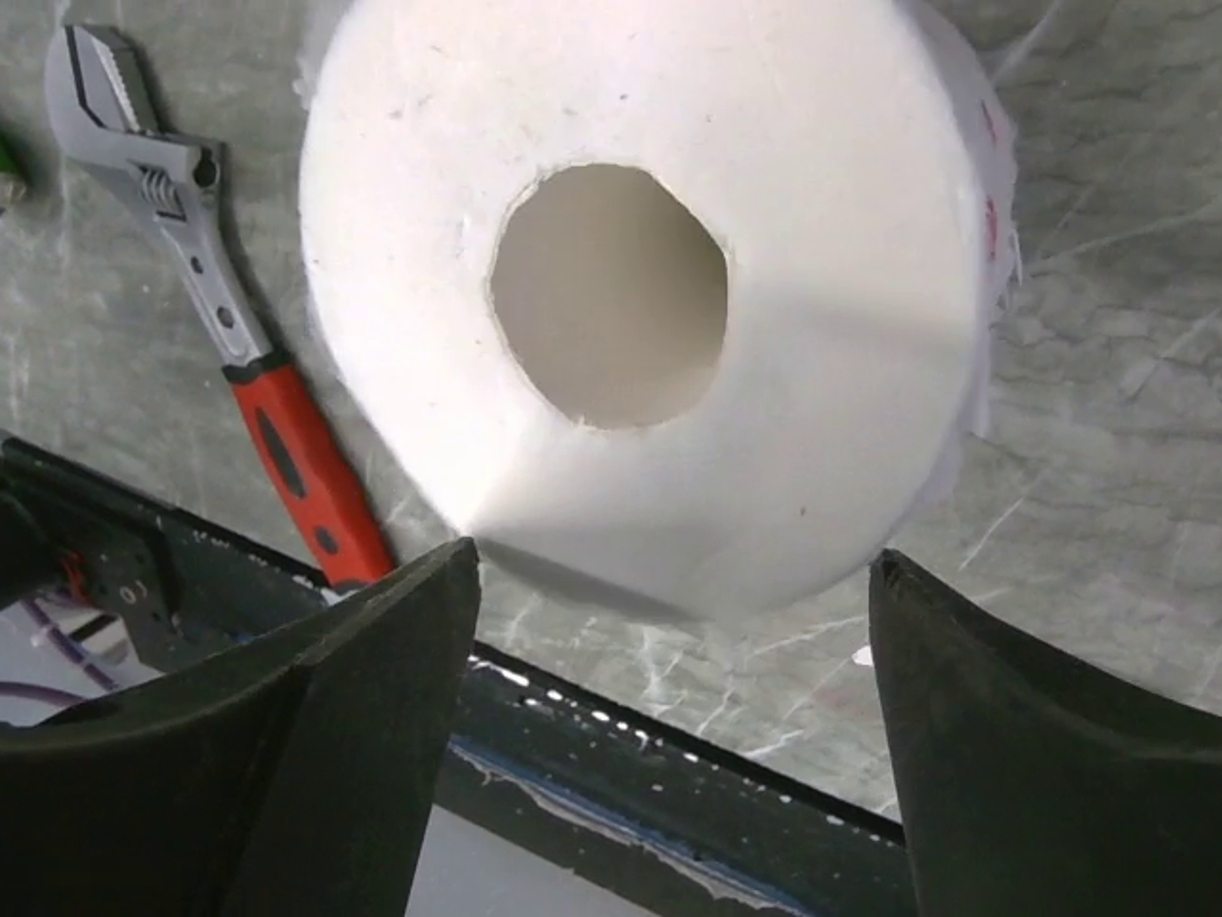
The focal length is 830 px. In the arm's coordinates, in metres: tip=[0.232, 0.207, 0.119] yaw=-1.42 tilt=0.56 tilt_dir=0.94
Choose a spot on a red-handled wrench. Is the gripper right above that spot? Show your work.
Red-handled wrench: pixel (159, 170)
Going straight down, the gripper lands at: (668, 558)
Gap right in the picture ≈ -0.241 m
Gap up in the picture ≈ 0.042 m
Picture right, in the arm's axes = (cos(yaw), sin(yaw)) = (cos(-1.42), sin(-1.42)) = (0.150, -0.989)
Picture up, in the arm's axes = (-sin(yaw), cos(yaw)) = (0.989, 0.150)
Move = gap right * picture right + gap up * picture up = -0.241 * (0.150, -0.989) + 0.042 * (0.989, 0.150) = (0.005, 0.245) m
Goal = tip + move = (0.232, 0.207) + (0.005, 0.245) = (0.237, 0.452) m
Distance to move = sqrt(0.005^2 + 0.245^2) = 0.245 m
Lined up (within 0.02 m)? 0.245 >= 0.02, so no
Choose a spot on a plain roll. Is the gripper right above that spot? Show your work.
Plain roll: pixel (659, 249)
Going straight down, the gripper lands at: (668, 558)
Gap right in the picture ≈ -0.003 m
Gap up in the picture ≈ 0.054 m
Picture right, in the arm's axes = (cos(yaw), sin(yaw)) = (cos(-1.42), sin(-1.42)) = (0.150, -0.989)
Picture up, in the arm's axes = (-sin(yaw), cos(yaw)) = (0.989, 0.150)
Move = gap right * picture right + gap up * picture up = -0.003 * (0.150, -0.989) + 0.054 * (0.989, 0.150) = (0.053, 0.011) m
Goal = tip + move = (0.232, 0.207) + (0.053, 0.011) = (0.285, 0.218) m
Distance to move = sqrt(0.053^2 + 0.011^2) = 0.054 m
Lined up (within 0.02 m)? 0.054 >= 0.02, so no
